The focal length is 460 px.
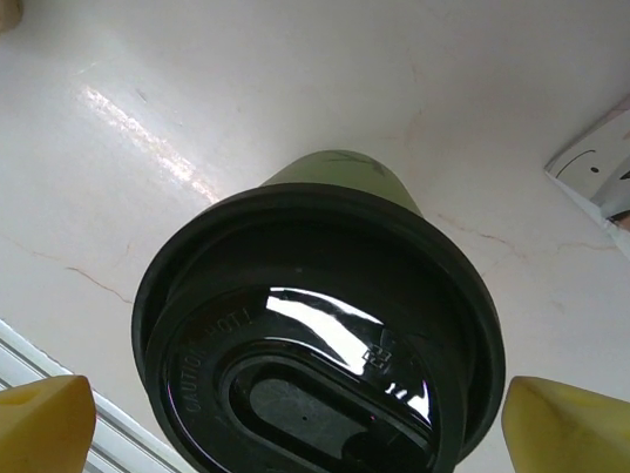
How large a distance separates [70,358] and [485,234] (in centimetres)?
23.9

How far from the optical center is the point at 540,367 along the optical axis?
230mm

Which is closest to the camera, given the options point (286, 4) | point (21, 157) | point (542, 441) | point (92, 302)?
point (542, 441)

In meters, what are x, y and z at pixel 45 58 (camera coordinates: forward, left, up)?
(0.198, 0.121, 0.080)

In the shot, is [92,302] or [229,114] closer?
[229,114]

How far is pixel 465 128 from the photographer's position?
19.1cm

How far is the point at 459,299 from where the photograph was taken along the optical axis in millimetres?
96

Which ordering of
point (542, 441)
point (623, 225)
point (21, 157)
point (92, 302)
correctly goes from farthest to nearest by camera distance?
point (92, 302), point (21, 157), point (623, 225), point (542, 441)

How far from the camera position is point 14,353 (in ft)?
0.884

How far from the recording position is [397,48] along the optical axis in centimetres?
18.2

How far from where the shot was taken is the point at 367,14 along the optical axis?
7.03 inches

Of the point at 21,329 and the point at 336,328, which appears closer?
the point at 336,328

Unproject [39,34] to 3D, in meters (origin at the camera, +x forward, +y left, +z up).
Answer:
(0.195, 0.121, 0.089)

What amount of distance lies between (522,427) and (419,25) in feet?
0.484

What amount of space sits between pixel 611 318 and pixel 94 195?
25.1 cm

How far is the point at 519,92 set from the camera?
0.602 feet

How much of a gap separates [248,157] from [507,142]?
0.359ft

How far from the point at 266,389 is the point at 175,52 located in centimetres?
15.3

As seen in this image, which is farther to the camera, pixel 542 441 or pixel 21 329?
pixel 21 329

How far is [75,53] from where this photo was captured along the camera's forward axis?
19.6 cm

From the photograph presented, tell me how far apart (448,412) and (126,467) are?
11.03 inches

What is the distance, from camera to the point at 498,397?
0.104m

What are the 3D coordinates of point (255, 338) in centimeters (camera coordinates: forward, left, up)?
(9.5, 1.2, -2.1)
